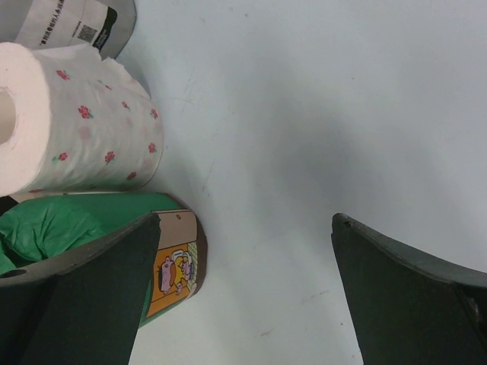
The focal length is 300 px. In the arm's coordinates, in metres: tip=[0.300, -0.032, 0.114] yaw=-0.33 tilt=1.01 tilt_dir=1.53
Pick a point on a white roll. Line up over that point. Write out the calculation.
White roll: pixel (81, 125)
Going straight down, the gripper lands at: (295, 211)
Error right in the image: about -0.125 m
Error up in the image: about 0.062 m
Image right, in the arm's axes = (cos(yaw), sin(yaw)) = (cos(-0.33), sin(-0.33)) = (0.946, -0.324)
Image up, in the arm's axes = (-sin(yaw), cos(yaw)) = (0.324, 0.946)
Move = error right * image right + error up * image up = -0.125 * (0.946, -0.324) + 0.062 * (0.324, 0.946) = (-0.098, 0.099) m
New position = tip + move = (0.300, -0.032) + (-0.098, 0.099) = (0.202, 0.067) m
Distance to move = sqrt((-0.098)^2 + 0.099^2) = 0.139 m
Lined up to begin with (within 0.02 m)? 0.139 >= 0.02, so no
